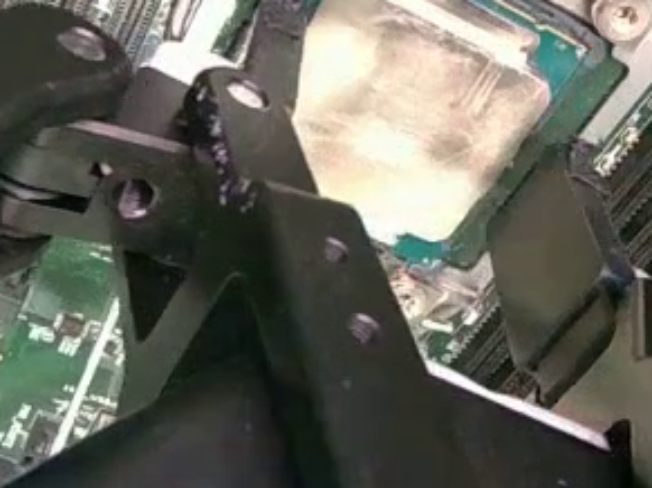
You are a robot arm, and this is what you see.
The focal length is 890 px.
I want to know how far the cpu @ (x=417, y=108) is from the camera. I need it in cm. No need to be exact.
Somewhere near 15 cm.
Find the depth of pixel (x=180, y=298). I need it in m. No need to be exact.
Looks like 0.10 m.
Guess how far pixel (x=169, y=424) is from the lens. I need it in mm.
The camera is 70 mm from pixel (x=169, y=424).
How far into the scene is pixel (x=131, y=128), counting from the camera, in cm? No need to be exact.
The camera is 10 cm from pixel (x=131, y=128).
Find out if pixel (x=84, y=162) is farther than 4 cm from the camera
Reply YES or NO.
YES
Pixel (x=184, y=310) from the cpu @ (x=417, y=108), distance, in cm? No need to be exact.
My estimate is 6 cm.
